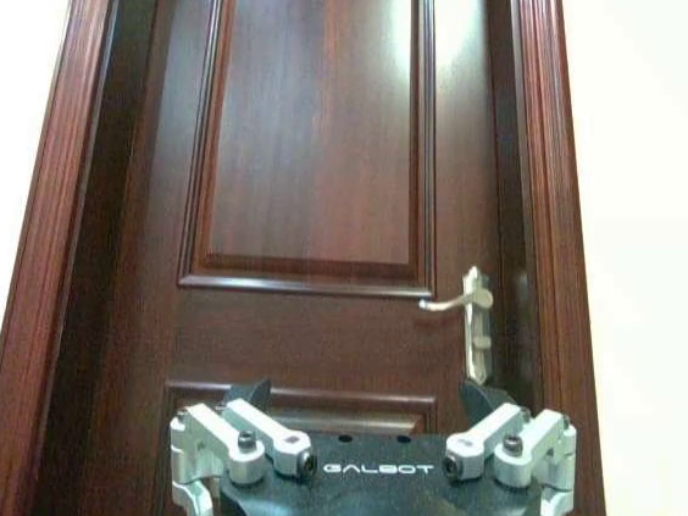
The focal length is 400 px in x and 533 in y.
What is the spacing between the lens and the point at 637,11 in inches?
25.68

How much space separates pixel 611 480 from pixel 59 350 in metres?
0.752

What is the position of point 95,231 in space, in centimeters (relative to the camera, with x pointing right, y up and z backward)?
(-39.0, 3.2, -62.2)

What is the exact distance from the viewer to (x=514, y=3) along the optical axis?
26.47 inches

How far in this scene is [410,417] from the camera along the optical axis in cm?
61.7

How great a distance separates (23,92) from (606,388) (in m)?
0.956

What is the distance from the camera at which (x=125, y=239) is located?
2.232 ft

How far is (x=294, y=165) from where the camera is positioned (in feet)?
2.341

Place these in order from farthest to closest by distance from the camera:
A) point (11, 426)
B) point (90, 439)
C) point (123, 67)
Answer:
point (123, 67) → point (90, 439) → point (11, 426)

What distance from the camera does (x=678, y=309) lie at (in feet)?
1.789

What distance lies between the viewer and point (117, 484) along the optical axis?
0.600 metres

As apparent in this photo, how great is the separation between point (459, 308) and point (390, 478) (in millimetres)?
559

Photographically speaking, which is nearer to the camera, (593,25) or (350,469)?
(350,469)

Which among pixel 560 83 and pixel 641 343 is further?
pixel 560 83

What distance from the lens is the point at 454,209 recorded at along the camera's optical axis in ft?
2.262

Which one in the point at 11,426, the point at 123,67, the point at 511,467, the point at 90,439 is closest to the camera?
the point at 511,467

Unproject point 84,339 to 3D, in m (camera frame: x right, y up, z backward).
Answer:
(-0.390, -0.092, -0.596)

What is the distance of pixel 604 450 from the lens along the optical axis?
1.680 ft

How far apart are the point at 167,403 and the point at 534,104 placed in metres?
0.673

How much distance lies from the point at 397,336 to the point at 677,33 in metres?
0.589

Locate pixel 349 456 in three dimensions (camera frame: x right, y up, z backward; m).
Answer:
(0.002, -0.048, -0.129)

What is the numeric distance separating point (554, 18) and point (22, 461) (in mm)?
906

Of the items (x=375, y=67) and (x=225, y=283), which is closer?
(x=225, y=283)
